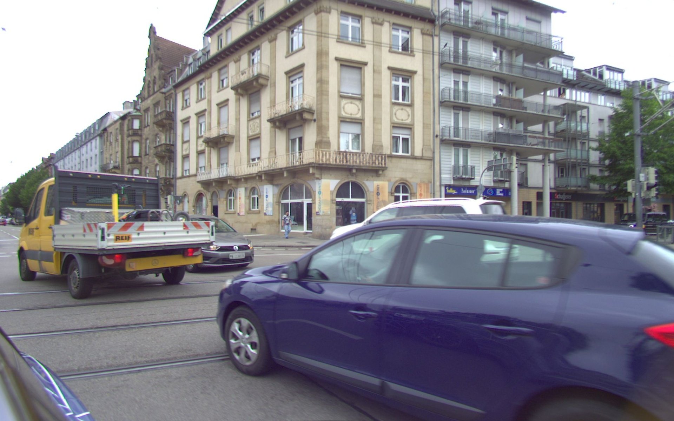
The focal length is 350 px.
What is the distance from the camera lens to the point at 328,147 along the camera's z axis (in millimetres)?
22393

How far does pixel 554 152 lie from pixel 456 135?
35.9 feet

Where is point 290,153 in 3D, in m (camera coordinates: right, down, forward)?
(-2.97, -3.84, 24.92)

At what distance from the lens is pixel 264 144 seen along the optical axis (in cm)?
2678

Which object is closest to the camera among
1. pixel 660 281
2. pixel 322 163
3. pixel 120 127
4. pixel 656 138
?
pixel 660 281

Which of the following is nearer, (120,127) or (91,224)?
(91,224)

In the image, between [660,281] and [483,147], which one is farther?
[483,147]

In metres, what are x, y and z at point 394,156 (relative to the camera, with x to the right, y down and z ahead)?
(4.32, -3.49, 24.07)

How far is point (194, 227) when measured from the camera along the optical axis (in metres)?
6.64

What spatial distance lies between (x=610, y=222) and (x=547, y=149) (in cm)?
3204

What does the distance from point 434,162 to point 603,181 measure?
20.7 meters

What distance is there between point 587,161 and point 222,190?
36.2 meters

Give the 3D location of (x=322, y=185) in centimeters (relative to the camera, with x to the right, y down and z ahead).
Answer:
(-60, -148, 2225)

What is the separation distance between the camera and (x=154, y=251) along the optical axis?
6.01m

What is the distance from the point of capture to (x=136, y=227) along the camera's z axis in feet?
19.0

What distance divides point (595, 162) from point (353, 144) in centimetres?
3110

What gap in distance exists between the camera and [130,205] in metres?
7.82

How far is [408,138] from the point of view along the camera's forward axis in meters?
24.9

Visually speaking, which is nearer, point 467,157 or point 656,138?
point 467,157

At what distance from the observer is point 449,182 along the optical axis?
26178 millimetres

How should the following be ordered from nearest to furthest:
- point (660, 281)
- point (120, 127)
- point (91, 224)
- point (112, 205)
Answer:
point (660, 281) < point (91, 224) < point (112, 205) < point (120, 127)

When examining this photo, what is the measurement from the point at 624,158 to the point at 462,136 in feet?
60.9

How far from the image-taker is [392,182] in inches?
943
